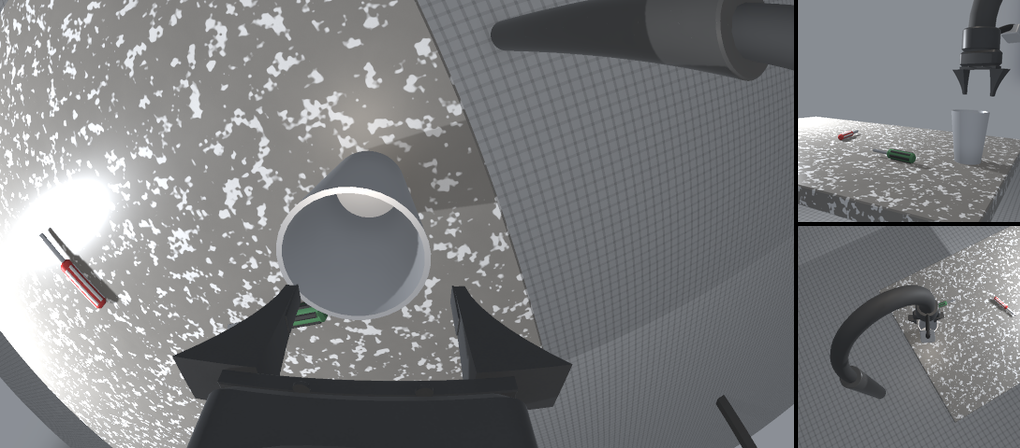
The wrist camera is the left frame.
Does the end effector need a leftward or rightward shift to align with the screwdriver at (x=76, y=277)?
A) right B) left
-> B
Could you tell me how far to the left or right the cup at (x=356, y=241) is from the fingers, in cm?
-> left 1.9 centimeters
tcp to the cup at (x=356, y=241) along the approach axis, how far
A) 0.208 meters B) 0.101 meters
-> B
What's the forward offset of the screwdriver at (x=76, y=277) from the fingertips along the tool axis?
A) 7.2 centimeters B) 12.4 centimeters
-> B
